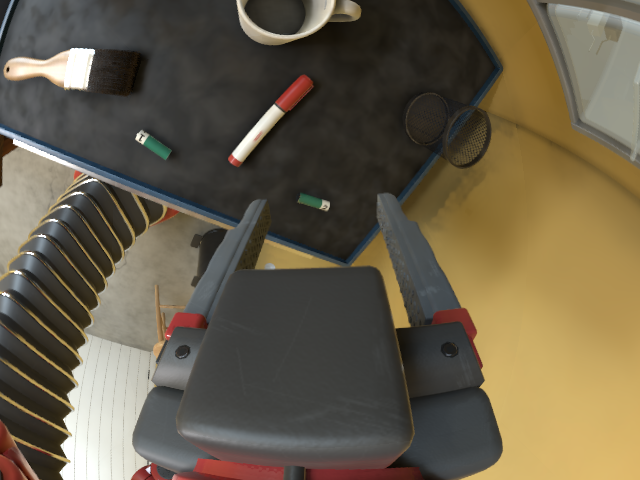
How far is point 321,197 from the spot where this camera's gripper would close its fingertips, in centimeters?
21.7

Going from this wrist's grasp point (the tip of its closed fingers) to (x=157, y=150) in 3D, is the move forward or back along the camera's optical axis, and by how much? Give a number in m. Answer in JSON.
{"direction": "forward", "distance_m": 0.091}

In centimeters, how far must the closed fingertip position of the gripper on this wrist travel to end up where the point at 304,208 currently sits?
22.0

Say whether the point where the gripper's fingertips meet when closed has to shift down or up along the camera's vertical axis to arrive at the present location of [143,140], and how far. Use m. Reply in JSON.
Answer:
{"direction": "up", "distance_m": 0.095}

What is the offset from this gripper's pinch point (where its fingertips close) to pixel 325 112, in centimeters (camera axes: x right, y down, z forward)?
(0.5, -13.9, 13.7)

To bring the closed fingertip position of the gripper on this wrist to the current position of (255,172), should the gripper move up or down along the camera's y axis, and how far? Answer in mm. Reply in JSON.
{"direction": "up", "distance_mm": 67}

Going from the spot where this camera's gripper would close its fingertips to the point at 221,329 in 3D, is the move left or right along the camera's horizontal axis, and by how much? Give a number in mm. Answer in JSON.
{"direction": "left", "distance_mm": 18}

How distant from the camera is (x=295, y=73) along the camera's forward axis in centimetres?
26.5

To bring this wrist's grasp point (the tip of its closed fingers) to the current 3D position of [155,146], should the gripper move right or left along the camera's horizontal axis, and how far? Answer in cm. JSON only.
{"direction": "left", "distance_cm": 19.5}

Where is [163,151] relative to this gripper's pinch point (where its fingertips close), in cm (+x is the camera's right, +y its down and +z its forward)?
(-18.6, -8.4, 9.5)

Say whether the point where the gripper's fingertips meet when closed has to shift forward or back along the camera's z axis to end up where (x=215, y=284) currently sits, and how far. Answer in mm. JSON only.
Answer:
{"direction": "back", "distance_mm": 72}

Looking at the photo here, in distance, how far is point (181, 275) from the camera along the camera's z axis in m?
1.56

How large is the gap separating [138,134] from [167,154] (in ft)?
0.15

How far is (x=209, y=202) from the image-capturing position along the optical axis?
1.098 feet

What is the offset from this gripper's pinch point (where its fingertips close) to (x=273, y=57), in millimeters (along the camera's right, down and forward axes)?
(-54, -185, 79)

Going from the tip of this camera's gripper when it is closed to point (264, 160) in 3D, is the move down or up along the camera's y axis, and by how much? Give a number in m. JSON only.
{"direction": "up", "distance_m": 0.081}

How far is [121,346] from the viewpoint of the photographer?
177.9cm

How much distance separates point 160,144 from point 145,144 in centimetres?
1.9

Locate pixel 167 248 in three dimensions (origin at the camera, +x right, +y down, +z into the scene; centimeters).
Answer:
(-91.9, 5.1, 141.2)
